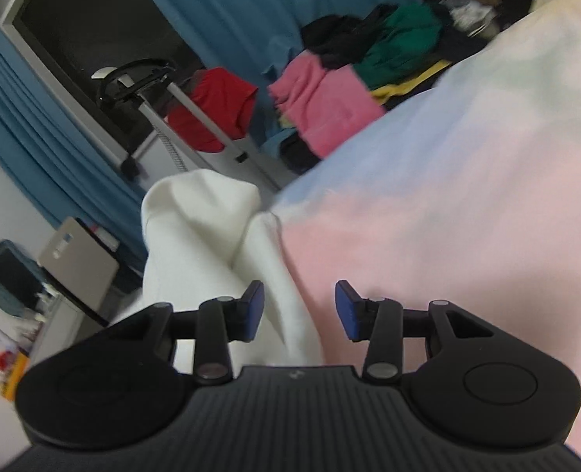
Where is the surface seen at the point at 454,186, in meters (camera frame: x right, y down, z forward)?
(0.125, -0.037, 0.195)

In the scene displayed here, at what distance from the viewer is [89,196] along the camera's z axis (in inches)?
59.75

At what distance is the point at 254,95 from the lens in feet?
3.02

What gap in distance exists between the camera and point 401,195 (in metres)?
0.23

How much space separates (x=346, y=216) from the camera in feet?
0.83

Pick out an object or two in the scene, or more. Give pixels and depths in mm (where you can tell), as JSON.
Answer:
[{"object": "bed", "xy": [469, 195], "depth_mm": 183}, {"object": "white garment", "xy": [199, 242]}]

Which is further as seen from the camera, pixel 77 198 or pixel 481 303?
pixel 77 198

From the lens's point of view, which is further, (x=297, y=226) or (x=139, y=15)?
(x=139, y=15)

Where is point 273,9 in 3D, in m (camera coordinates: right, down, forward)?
(-0.080, -0.945, 0.946)

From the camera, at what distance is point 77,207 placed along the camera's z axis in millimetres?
1587

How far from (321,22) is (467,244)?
44.26 inches

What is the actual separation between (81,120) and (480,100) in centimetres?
190.7

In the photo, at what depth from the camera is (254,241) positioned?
262 mm

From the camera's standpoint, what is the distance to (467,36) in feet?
1.81

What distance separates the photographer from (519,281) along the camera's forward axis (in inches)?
5.13

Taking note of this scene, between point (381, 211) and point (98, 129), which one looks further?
point (98, 129)

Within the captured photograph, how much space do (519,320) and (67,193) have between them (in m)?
2.17

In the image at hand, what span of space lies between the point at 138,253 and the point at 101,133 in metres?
0.81
